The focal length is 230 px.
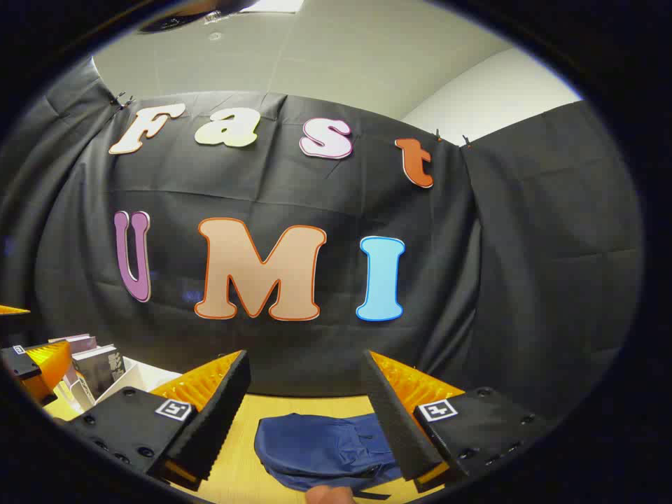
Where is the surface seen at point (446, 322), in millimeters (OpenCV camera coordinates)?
(417, 288, 717)

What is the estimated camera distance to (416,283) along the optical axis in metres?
0.723

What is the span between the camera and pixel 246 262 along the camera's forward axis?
0.534 metres

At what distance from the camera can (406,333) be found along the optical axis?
68.3 cm

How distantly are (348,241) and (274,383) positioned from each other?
556 mm

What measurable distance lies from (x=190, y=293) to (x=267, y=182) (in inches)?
16.58

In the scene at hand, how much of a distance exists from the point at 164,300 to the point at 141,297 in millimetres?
92

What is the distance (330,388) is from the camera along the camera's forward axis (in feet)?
2.002

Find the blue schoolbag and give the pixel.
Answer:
[321,448]

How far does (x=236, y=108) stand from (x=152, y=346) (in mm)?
953

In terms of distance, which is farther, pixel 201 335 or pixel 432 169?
pixel 432 169

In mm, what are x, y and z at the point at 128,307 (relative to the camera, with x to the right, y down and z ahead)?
(-649, 198, 449)

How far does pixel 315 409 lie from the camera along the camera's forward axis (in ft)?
1.703

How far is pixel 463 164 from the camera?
924mm

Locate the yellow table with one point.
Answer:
[244, 476]

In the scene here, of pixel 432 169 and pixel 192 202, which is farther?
pixel 432 169

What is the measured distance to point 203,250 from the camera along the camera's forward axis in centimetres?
51.5

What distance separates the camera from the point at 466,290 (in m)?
0.746

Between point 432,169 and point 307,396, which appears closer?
point 307,396
